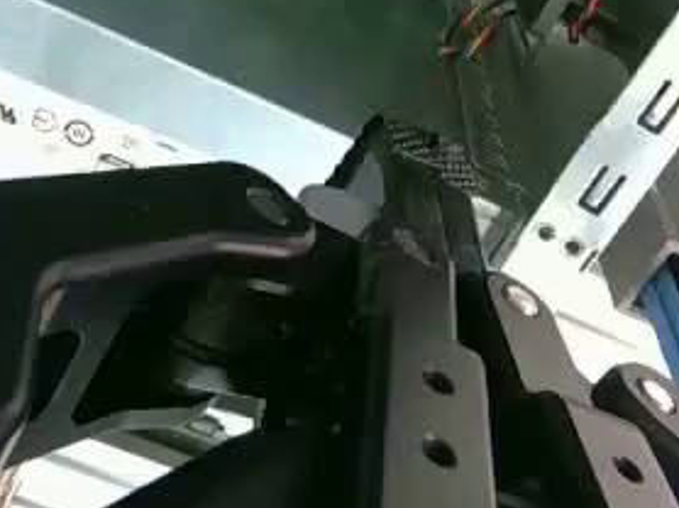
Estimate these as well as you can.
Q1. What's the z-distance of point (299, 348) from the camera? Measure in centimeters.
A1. Roughly 11.4 centimeters.

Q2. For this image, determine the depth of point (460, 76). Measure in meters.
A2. Roughly 0.271 meters.

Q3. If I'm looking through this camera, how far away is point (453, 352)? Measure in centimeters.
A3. Roughly 10.1 centimeters.

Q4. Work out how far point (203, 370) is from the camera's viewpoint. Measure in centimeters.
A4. Roughly 10.9 centimeters.

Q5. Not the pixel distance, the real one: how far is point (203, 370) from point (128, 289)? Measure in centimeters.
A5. Roughly 1.7 centimeters.

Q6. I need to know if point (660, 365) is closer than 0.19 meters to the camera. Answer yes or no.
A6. No.

